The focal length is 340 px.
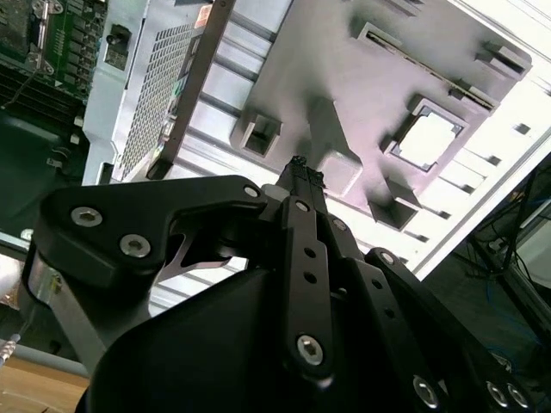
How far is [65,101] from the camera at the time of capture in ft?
1.070

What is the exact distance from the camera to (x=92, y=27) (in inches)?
11.52

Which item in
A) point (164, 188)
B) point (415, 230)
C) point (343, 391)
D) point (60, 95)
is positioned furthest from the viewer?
point (415, 230)

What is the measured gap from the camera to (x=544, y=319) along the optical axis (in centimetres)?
99.6

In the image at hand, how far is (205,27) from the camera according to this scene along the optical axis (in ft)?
0.951

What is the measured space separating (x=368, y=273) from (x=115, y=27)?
0.155 meters

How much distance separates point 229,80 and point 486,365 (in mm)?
311

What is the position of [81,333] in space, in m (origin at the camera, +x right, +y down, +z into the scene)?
(-0.039, 0.026, 0.068)

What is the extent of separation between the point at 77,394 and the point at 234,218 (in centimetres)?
98.1

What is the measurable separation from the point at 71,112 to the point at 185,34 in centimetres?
16.7

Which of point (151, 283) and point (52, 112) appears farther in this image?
point (52, 112)

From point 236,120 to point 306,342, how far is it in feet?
1.023

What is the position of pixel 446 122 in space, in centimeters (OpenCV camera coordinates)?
(16.5, -7.9, 32.6)

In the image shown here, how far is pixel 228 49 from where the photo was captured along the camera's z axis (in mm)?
317

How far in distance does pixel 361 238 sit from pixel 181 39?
30.2 cm

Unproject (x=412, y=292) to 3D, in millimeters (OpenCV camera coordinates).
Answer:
(43, 27, 105)

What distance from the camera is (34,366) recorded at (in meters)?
0.816

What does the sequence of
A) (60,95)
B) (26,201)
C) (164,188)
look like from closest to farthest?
(164,188) < (26,201) < (60,95)

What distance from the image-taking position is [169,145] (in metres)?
0.348

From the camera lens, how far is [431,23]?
29.3 cm

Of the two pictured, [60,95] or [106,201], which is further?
[60,95]

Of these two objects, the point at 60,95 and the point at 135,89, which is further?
the point at 60,95

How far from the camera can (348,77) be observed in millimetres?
320
